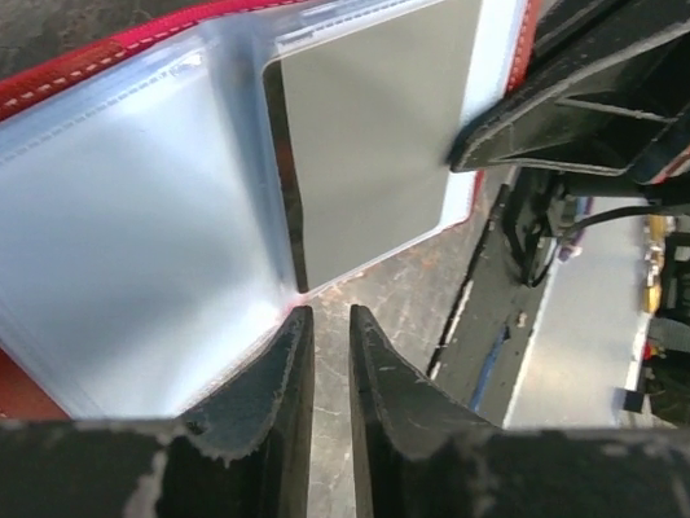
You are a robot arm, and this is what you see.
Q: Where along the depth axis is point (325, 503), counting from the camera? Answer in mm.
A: About 238 millimetres.
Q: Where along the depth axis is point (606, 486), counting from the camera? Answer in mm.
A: About 32 millimetres.
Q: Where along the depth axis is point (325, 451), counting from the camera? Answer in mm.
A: About 235 millimetres.
